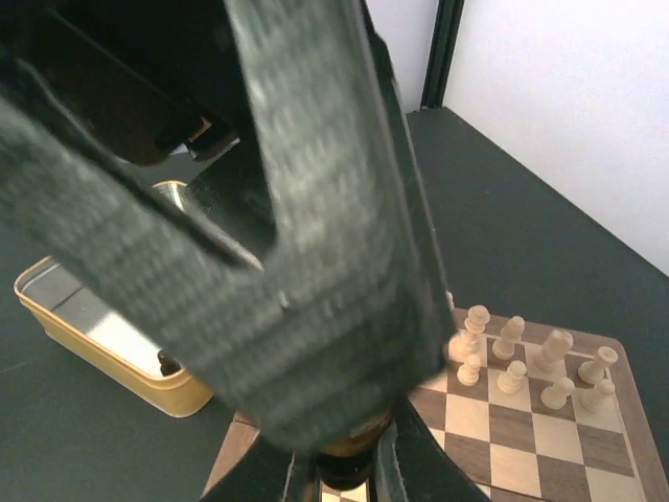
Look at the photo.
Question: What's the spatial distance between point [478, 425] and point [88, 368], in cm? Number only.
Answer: 31.4

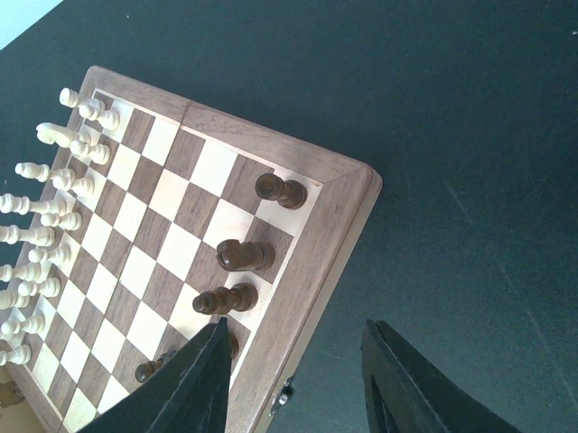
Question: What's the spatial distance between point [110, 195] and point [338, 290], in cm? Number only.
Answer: 19.5

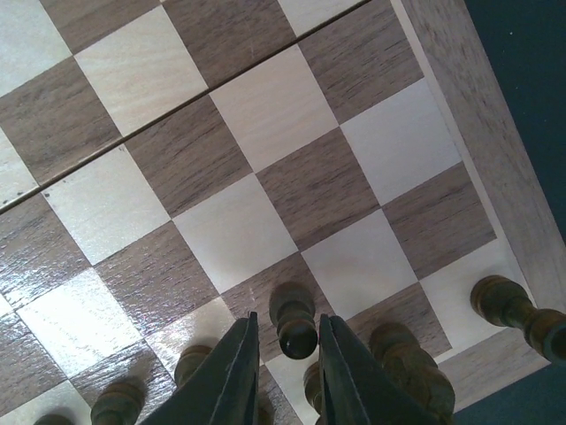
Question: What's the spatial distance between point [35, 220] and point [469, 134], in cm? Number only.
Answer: 14.2

